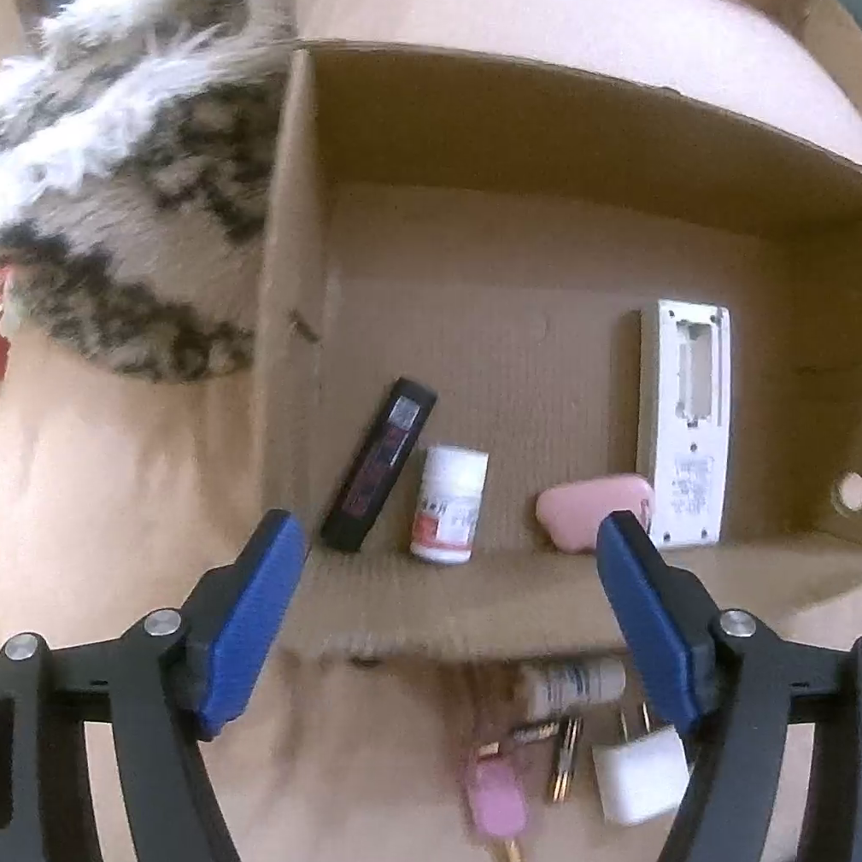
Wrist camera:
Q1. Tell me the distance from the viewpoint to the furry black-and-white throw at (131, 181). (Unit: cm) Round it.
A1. 18cm

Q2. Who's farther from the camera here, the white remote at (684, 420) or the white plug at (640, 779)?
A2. the white remote

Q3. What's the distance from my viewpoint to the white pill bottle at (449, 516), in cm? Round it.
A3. 21cm

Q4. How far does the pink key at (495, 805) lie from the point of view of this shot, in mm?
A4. 166mm

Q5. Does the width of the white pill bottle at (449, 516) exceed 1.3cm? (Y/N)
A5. Y

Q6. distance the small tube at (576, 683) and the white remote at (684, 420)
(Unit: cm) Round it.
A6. 13cm

